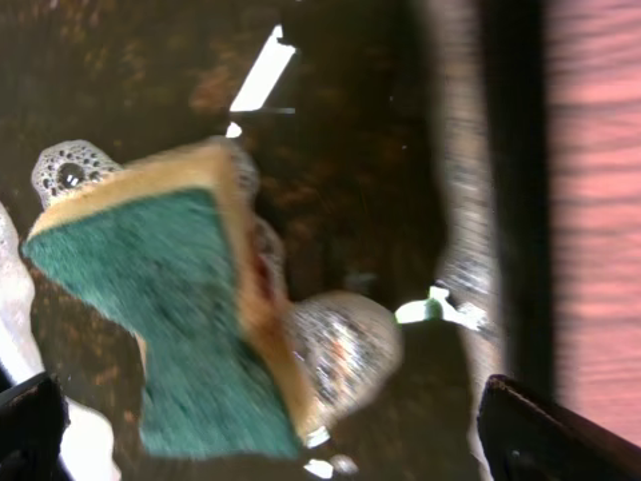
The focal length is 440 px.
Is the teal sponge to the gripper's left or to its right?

left

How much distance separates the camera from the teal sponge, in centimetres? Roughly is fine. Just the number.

11

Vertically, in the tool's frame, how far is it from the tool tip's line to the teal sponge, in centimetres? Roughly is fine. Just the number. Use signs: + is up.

2

